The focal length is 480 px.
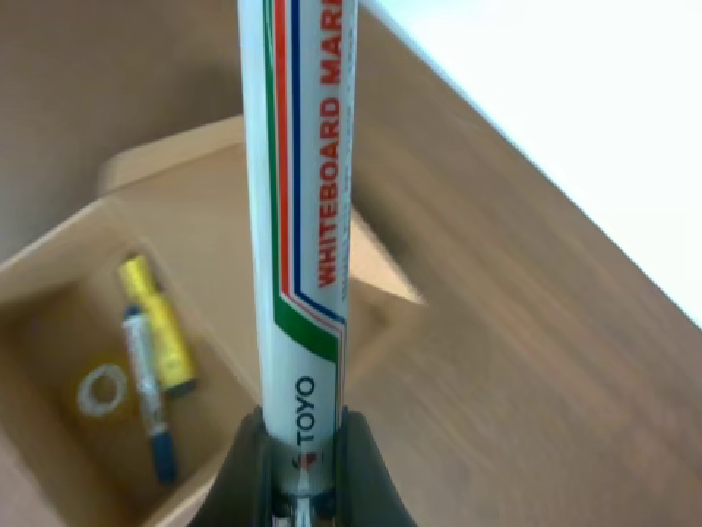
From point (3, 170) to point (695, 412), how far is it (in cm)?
65.9

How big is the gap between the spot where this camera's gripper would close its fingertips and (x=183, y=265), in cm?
24.0

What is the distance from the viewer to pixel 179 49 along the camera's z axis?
429 millimetres

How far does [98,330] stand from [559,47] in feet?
1.387

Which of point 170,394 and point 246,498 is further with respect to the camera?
point 170,394

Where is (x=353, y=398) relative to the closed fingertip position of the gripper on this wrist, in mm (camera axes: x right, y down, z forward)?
(10, 81, 313)

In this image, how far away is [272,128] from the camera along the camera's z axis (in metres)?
0.063

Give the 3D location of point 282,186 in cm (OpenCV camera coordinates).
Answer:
(-1.0, -1.1, 6.6)

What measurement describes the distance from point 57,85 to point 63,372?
9.99 inches

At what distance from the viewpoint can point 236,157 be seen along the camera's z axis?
1.251ft

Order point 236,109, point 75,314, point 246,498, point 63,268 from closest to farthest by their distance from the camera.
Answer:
point 246,498, point 63,268, point 75,314, point 236,109

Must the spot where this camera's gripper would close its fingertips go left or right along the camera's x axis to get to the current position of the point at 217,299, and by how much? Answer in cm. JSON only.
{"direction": "left", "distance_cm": 8.1}

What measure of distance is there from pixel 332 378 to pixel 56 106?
1.451 ft

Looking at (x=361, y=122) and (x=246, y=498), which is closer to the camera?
(x=246, y=498)

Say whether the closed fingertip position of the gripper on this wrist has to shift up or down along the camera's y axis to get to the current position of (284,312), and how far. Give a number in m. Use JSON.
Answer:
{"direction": "up", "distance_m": 0.027}

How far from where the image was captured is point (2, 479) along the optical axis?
0.344 m

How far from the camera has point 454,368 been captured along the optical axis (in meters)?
0.429

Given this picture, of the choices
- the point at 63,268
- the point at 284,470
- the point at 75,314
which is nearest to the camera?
the point at 284,470

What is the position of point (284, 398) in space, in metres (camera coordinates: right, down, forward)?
(-0.011, 0.022, 0.078)

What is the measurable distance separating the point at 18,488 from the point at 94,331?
0.131 m

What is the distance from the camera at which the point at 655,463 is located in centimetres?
45.0

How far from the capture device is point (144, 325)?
37.5 centimetres

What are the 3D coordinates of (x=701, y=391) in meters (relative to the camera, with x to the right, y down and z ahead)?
(0.324, 0.119, 0.470)

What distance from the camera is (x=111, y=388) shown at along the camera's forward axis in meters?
0.365

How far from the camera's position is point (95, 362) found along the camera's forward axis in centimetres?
37.0

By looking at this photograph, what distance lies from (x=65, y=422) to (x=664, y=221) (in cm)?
51.4

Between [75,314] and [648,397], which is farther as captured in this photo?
[648,397]
